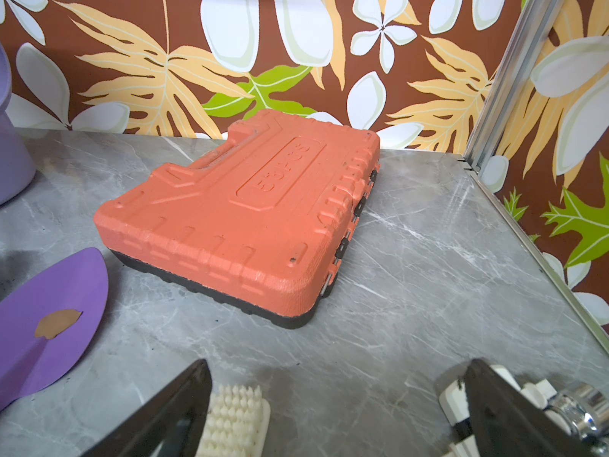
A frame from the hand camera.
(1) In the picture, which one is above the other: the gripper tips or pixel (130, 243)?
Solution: pixel (130, 243)
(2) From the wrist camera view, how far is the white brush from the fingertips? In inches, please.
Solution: roughly 3.2 inches
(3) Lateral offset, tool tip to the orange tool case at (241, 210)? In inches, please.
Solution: 3.2 inches to the left
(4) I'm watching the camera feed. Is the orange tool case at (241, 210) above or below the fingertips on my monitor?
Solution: above
